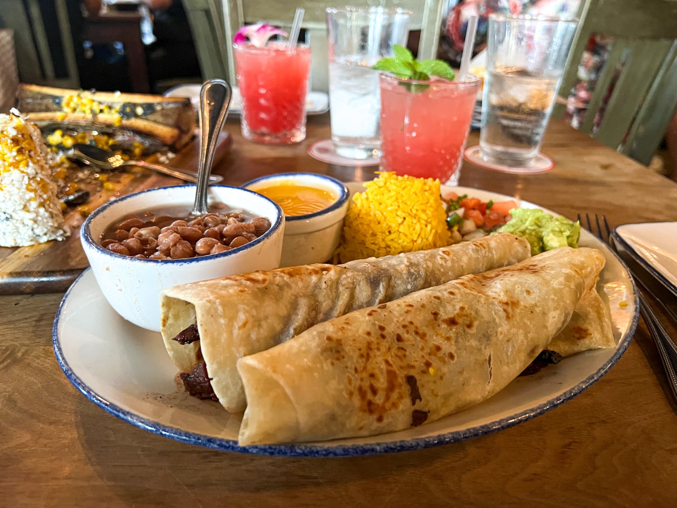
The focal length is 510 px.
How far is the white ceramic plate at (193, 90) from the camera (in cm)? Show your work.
Edges: (165, 96), (328, 106)
True size ≈ 22.6 cm
Apparent size = sqrt((328 - 165)^2 + (106 - 96)^2) = 163 px
Distance from the camera = focal length * true size / apparent size = 510 * 22.6 / 163 = 70.7 cm
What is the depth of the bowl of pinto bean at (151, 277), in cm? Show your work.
Edges: (103, 295), (275, 203)
True size ≈ 10.7 cm
Apparent size = sqrt((275 - 103)^2 + (295 - 203)^2) = 195 px
Distance from the camera = focal length * true size / apparent size = 510 * 10.7 / 195 = 28.0 cm
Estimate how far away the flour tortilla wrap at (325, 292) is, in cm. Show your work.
Edges: (160, 322), (529, 255)
True size ≈ 18.0 cm
Apparent size = sqrt((529 - 160)^2 + (322 - 255)^2) = 375 px
Distance from the camera = focal length * true size / apparent size = 510 * 18.0 / 375 = 24.5 cm
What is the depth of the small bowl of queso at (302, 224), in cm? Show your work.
Edges: (243, 187), (347, 187)
True size ≈ 7.5 cm
Apparent size = 347 - 243 = 104 px
Distance from the camera = focal length * true size / apparent size = 510 * 7.5 / 104 = 36.8 cm
